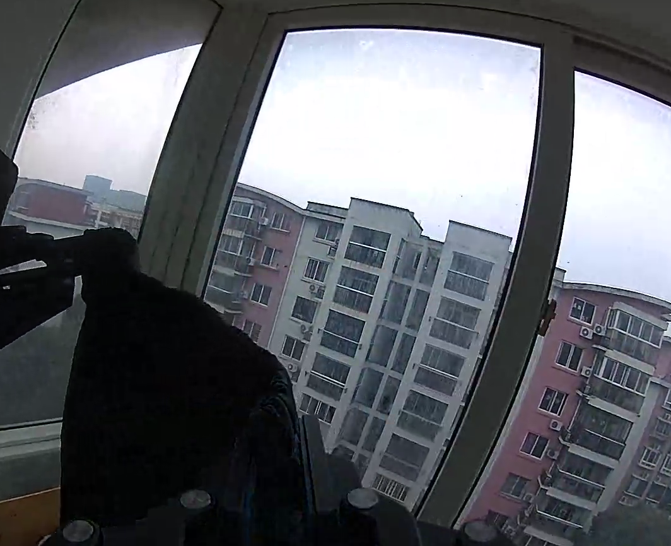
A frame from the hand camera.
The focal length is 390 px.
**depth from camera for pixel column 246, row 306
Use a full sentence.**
Looking through the camera, pixel column 246, row 306 is about 78.5 cm away.

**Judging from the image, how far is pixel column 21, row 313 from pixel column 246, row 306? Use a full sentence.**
In the real scene, pixel column 21, row 313 and pixel column 246, row 306 are separated by 62.9 cm, point to point.

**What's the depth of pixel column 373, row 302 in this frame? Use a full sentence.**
Pixel column 373, row 302 has a depth from the camera of 68.8 cm.

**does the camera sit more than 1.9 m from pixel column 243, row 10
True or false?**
false

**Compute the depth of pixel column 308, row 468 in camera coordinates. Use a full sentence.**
From the lens, pixel column 308, row 468 is about 9.0 cm away.

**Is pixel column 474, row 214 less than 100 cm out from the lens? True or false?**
true

